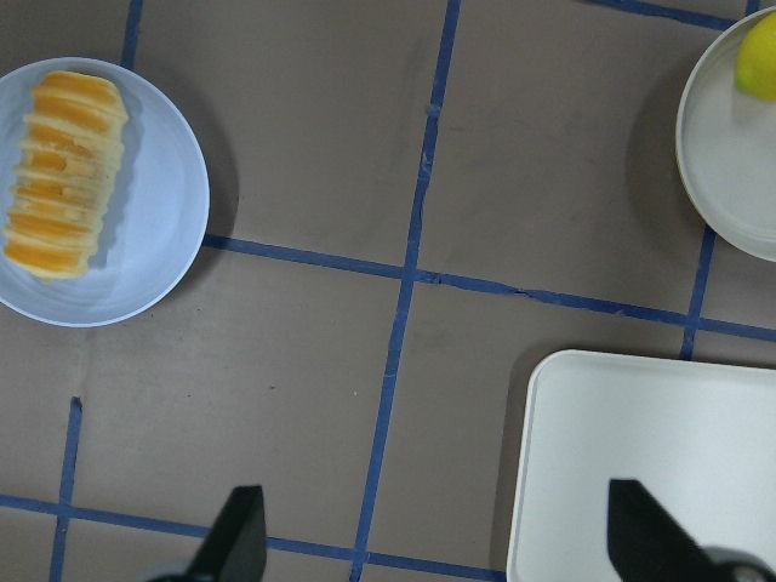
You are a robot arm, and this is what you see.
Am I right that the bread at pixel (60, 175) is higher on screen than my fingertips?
Yes.

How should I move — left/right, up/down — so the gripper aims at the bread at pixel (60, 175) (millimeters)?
For a straight-on approach to the bread at pixel (60, 175), shift the end effector 245 mm to the left and 112 mm up.

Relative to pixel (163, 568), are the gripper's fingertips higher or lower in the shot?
In the shot, the gripper's fingertips appear higher than pixel (163, 568).

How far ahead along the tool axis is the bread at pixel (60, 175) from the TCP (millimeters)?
The fingertips would draw even with the bread at pixel (60, 175) after a forward move of 248 mm.

